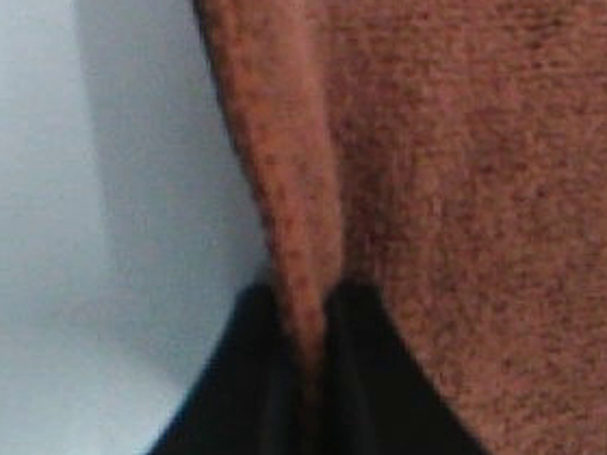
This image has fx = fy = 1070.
Operator: I'm trying to figure out if pixel (111, 100) or pixel (592, 393) is closer to the camera. Which?
Robot: pixel (111, 100)
Operator: Estimate the camera's range to the hem at (274, 154). In mm, please. Number only.
Robot: 109
Operator: the depth at pixel (274, 37) (mm)? Number only.
Robot: 109
Operator: Distance between pixel (592, 393) and the hem at (274, 154) please
In mm, please. Number only.
Robot: 57
